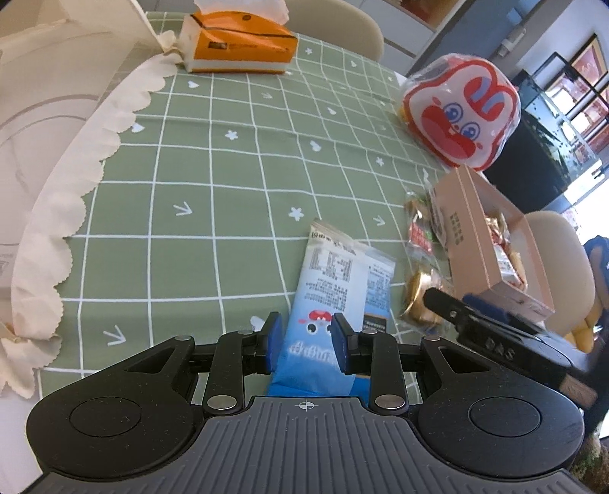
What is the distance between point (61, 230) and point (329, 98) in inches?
15.58

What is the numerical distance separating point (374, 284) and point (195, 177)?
0.181 m

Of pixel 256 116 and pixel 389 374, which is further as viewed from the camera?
pixel 256 116

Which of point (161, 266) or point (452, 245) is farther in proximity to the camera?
point (452, 245)

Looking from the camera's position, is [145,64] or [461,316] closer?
[461,316]

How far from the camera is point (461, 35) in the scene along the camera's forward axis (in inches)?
75.60

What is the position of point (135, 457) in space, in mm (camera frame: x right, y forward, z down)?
(-33, 37, 41)

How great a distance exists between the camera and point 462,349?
84 millimetres

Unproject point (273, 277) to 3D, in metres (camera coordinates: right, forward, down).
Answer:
(-0.024, 0.215, 0.020)

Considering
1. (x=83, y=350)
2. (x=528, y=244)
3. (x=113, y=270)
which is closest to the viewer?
(x=83, y=350)

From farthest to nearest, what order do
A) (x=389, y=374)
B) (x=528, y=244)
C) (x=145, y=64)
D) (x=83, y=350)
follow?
(x=528, y=244) → (x=145, y=64) → (x=83, y=350) → (x=389, y=374)

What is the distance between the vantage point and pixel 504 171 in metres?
1.717

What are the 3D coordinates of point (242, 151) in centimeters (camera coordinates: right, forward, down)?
(-6.2, 26.5, -9.9)

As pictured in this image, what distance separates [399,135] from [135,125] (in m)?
0.397

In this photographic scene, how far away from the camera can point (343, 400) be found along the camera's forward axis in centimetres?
6.2

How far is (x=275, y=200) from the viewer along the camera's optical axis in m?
0.252

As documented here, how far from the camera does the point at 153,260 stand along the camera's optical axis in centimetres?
18.0

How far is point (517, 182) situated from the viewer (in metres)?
1.619

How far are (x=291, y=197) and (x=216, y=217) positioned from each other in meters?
0.077

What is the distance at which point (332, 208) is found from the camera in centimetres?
27.8

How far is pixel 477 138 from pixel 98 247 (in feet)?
1.803

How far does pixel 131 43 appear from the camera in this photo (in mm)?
280

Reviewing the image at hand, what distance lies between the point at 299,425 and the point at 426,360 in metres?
0.051
